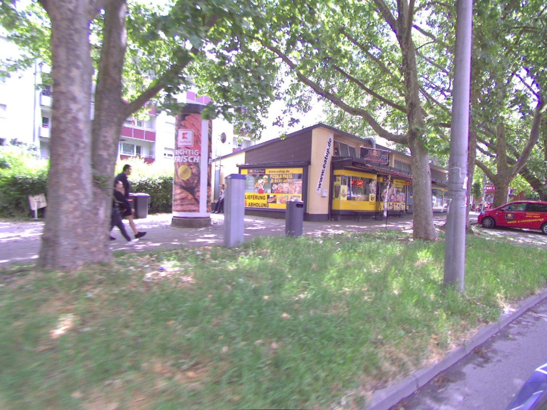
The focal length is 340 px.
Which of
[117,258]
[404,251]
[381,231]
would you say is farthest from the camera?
[381,231]

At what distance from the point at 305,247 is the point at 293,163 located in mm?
9653

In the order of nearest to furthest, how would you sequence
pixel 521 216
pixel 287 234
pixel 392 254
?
pixel 392 254
pixel 287 234
pixel 521 216

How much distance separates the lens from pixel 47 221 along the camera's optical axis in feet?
13.9

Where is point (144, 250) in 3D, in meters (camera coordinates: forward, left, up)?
(6.77, 2.57, -0.87)

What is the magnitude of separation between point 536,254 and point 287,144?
11.2 metres

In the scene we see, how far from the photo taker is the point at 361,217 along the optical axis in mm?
17560

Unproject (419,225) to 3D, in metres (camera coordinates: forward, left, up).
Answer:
(9.48, -4.10, -0.55)

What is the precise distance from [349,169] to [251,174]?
5111 mm

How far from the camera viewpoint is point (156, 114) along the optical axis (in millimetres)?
4931

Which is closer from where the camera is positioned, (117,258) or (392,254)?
(117,258)

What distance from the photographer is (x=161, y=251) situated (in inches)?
256

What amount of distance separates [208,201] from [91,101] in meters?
7.81

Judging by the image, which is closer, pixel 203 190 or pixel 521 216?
pixel 203 190

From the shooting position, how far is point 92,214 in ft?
14.9

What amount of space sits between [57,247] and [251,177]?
14.0 m

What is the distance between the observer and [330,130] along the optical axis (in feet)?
53.3

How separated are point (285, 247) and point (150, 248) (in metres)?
2.69

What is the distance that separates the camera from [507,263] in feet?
20.7

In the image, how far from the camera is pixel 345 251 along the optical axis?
271 inches

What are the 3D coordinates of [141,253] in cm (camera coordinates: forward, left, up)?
(608, 236, -83)

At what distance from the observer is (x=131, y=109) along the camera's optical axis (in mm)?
5365
